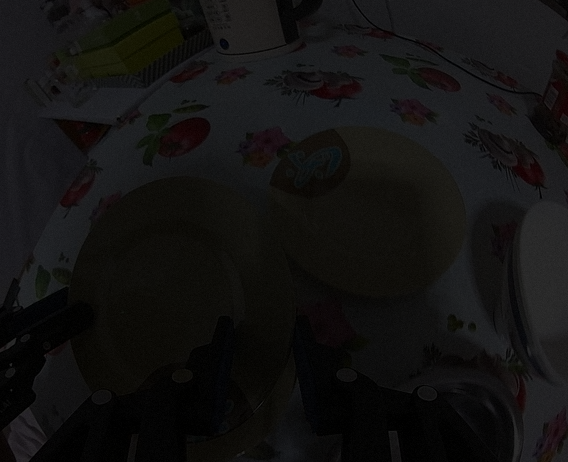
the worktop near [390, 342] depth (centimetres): 15.2
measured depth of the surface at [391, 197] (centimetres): 19.5
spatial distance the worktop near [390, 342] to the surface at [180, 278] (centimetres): 13.4
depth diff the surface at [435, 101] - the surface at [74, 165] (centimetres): -58.8
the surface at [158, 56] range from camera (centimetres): 40.2
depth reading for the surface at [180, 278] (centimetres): 13.6
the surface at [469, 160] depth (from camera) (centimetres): 21.3
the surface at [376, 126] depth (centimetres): 24.5
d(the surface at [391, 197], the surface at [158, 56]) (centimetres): 49.6
